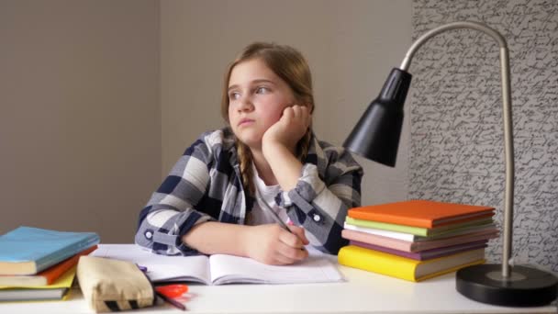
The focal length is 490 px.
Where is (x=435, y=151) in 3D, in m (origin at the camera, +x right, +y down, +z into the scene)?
(0.71, -0.03, 2.24)

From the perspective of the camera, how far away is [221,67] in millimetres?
2289

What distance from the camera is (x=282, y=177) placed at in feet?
3.58

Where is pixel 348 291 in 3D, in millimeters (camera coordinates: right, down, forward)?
(102, 198, 729)

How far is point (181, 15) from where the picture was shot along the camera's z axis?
2.24 meters

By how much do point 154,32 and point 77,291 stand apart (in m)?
1.65

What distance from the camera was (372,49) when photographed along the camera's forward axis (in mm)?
2268

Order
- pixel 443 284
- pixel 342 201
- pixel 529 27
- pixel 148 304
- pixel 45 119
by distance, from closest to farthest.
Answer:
pixel 148 304 < pixel 443 284 < pixel 342 201 < pixel 45 119 < pixel 529 27

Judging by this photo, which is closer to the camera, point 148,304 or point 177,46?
point 148,304

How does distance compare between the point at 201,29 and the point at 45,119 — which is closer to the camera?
the point at 45,119

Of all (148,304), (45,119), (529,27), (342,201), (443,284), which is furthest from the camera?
(529,27)

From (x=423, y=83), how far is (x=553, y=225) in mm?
826

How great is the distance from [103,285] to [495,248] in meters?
1.98

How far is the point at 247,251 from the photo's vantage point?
35.3 inches

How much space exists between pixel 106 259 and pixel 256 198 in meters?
0.51

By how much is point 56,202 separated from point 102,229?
0.24 m

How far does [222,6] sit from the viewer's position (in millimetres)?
2270

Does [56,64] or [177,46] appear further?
[177,46]

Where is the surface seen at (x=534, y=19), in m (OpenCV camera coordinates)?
(1.09, -0.58, 2.11)

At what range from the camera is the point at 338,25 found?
2285 mm

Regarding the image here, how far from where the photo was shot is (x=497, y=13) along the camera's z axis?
2.14 m

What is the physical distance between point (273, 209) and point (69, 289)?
607 millimetres

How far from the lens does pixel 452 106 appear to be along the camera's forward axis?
2.22m
